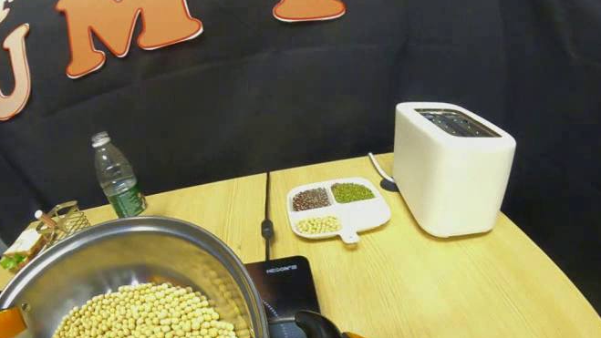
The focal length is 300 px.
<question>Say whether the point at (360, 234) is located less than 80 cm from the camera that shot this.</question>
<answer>Yep</answer>
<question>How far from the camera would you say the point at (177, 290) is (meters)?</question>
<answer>The camera is 0.216 m from the point at (177, 290).</answer>
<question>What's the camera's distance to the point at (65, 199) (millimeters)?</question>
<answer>It's 684 mm away.</answer>
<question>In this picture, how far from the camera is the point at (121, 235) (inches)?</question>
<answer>8.7 in or so.</answer>
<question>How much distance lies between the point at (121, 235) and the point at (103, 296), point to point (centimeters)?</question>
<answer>It comes to 7.8 cm.</answer>
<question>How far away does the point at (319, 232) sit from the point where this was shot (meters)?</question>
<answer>Around 0.410 m.</answer>
